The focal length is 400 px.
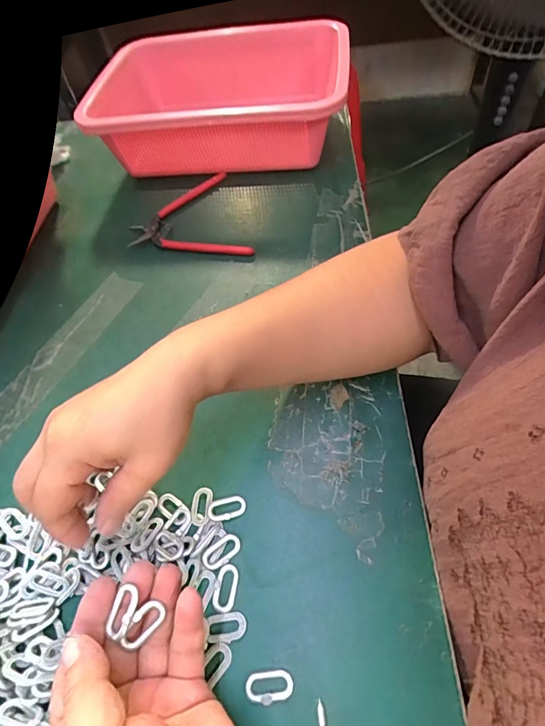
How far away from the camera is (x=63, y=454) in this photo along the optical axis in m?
0.20

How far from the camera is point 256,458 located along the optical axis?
297 mm

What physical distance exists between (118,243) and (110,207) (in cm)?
7.6

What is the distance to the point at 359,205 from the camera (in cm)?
43.7

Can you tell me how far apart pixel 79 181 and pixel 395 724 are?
61.8 cm

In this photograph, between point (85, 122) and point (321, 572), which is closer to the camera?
point (321, 572)

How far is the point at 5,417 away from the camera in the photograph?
1.124ft

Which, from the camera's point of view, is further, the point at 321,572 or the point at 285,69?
the point at 285,69

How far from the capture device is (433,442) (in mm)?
253

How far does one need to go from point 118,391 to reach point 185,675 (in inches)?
5.86

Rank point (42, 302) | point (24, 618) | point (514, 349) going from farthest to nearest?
1. point (42, 302)
2. point (24, 618)
3. point (514, 349)

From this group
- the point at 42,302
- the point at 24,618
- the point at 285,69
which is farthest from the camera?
the point at 285,69

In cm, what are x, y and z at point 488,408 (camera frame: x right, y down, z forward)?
(11.2, 2.4, 20.6)

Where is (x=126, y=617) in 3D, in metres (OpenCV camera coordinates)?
(-0.075, 0.132, 0.206)

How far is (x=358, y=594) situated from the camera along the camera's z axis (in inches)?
9.61

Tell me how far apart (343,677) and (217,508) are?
120 mm

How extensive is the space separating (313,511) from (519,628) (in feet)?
0.42

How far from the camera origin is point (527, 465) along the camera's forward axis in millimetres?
174

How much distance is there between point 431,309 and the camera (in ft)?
0.82

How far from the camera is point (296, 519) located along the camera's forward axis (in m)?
0.27

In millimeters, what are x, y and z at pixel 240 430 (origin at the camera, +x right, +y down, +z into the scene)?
(-25, 53, 312)

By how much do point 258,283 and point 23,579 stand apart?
298 mm

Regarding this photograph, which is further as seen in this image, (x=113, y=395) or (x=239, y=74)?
(x=239, y=74)
